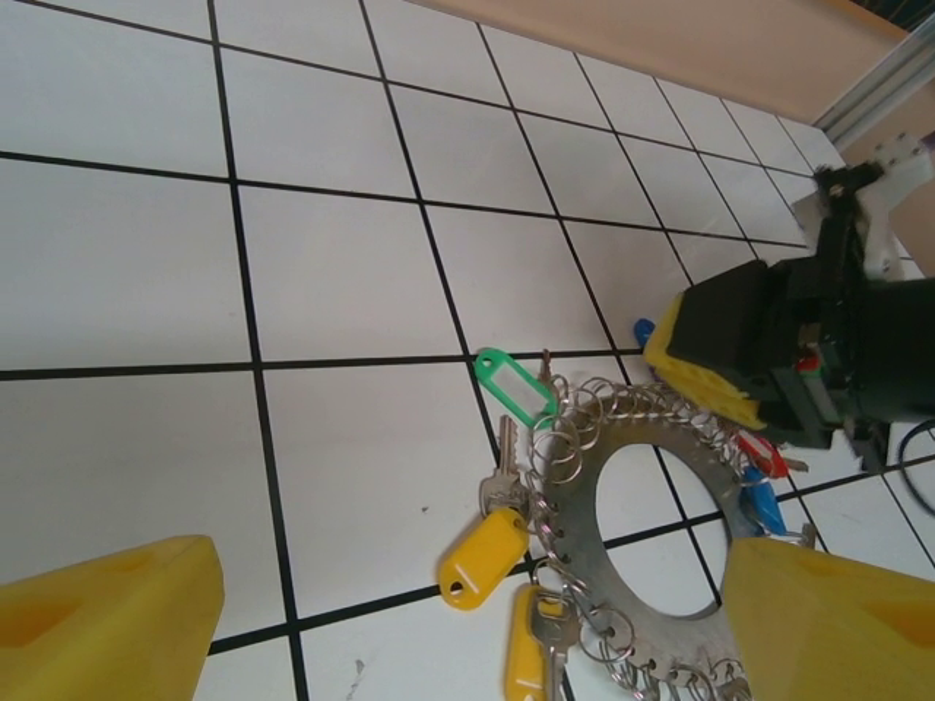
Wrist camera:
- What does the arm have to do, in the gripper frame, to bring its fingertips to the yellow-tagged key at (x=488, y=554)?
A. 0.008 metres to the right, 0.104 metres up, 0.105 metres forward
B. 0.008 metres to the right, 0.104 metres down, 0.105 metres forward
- B
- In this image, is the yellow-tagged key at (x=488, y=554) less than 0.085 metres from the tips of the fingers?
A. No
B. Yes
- A
